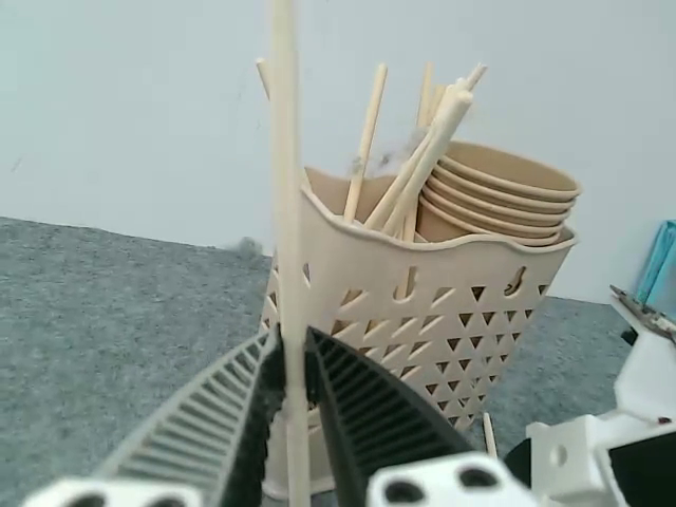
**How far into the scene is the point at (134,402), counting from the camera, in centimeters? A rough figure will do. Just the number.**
28

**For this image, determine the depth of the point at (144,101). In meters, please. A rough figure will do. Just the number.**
0.41

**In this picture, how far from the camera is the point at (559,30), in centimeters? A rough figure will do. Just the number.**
43

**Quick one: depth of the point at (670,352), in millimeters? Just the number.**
212

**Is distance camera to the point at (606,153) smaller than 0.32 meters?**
No.

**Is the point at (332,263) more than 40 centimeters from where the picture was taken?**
No.

